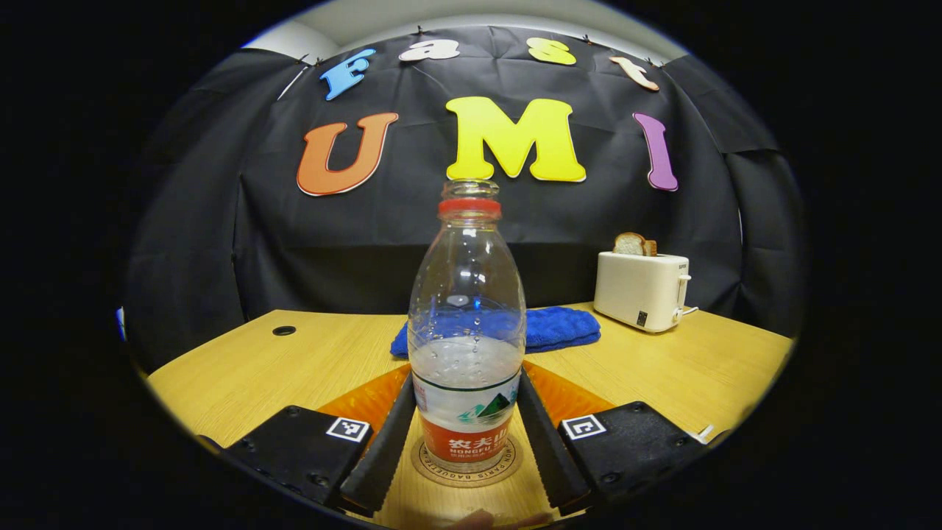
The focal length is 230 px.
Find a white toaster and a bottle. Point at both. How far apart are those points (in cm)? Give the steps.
White toaster: at (639, 280), depth ≈ 34.6 cm
Bottle: at (466, 302), depth ≈ 9.2 cm
Offset in the image plane ≈ 30.8 cm
Depth offset = 34.6 - 9.2 = 25.4 cm
Total distance = sqrt(offset in the image plane^2 + depth offset^2) = sqrt(30.8^2 + 25.4^2) = 39.9 cm
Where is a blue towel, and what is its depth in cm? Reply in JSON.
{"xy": [561, 326], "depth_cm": 33.5}
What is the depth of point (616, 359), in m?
0.254
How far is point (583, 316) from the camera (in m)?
0.349
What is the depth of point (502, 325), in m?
0.095
